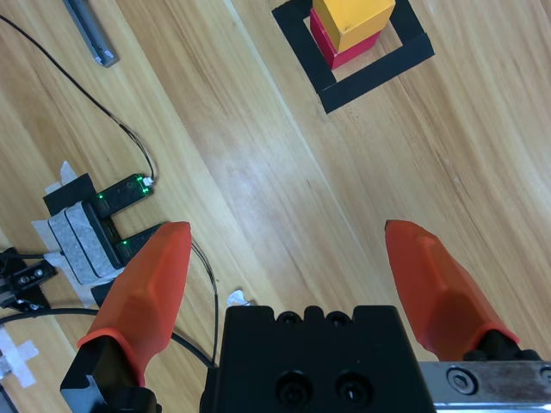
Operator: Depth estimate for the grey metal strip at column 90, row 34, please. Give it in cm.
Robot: 29.9 centimeters
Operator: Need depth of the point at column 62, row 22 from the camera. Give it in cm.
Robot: 31.3 centimeters
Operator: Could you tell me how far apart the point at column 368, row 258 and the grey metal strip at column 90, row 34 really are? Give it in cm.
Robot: 32.2 centimeters
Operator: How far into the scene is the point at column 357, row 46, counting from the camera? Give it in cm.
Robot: 26.1 centimeters
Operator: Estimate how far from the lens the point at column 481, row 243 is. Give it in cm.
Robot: 29.9 centimeters
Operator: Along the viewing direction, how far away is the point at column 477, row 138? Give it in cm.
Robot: 28.9 centimeters
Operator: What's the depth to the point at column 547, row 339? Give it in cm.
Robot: 30.4 centimeters
